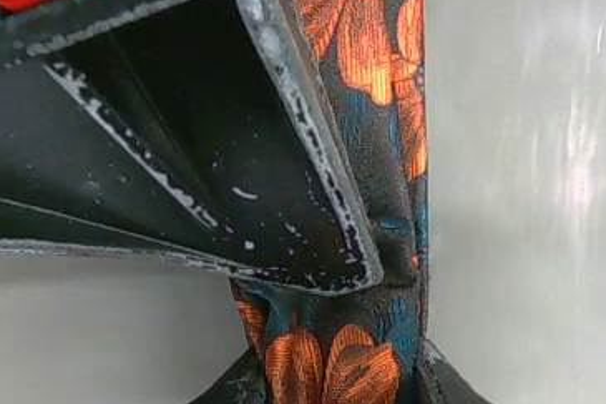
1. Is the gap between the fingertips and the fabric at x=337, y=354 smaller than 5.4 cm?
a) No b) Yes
b
